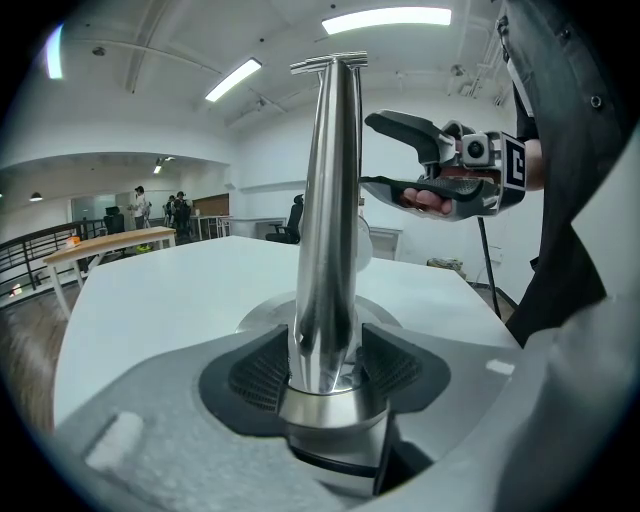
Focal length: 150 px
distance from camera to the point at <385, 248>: 2.33 m.
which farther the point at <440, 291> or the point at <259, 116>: The point at <259, 116>.
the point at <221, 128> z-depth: 2.57 m.
